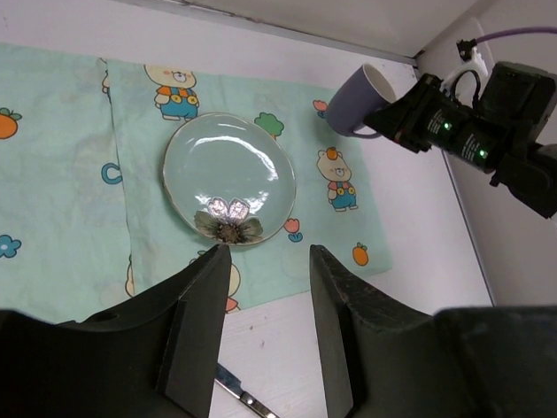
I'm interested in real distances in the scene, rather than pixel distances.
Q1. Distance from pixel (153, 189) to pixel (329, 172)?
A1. 30.0 centimetres

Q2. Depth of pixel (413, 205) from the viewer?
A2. 69.8 centimetres

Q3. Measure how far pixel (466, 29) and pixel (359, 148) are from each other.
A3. 43.0 centimetres

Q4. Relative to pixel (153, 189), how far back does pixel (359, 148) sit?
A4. 22.0 centimetres

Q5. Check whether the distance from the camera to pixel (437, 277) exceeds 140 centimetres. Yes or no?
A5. no

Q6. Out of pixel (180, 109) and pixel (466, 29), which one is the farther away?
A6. pixel (466, 29)

